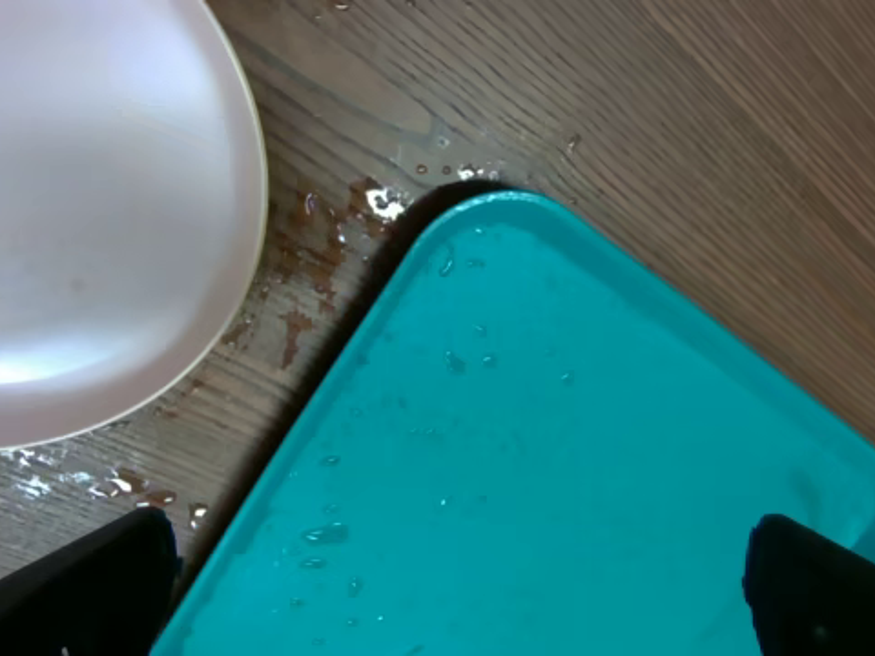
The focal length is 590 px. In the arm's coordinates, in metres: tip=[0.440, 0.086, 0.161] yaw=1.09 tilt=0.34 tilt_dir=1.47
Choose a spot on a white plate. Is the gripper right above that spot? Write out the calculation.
White plate: pixel (70, 170)
Going straight down, the gripper lands at: (331, 283)
Offset right in the picture ~ -0.087 m
Offset up in the picture ~ 0.047 m
Picture right, in the arm's axes = (cos(yaw), sin(yaw)) = (cos(1.09), sin(1.09)) = (0.462, 0.887)
Picture up, in the arm's axes = (-sin(yaw), cos(yaw)) = (-0.887, 0.462)
Move = offset right * picture right + offset up * picture up = -0.087 * (0.462, 0.887) + 0.047 * (-0.887, 0.462) = (-0.082, -0.055) m
New position = tip + move = (0.440, 0.086) + (-0.082, -0.055) = (0.358, 0.031) m
Distance to move = sqrt((-0.082)**2 + (-0.055)**2) = 0.099 m
Lined up (within 0.02 m)? 0.099 >= 0.02, so no
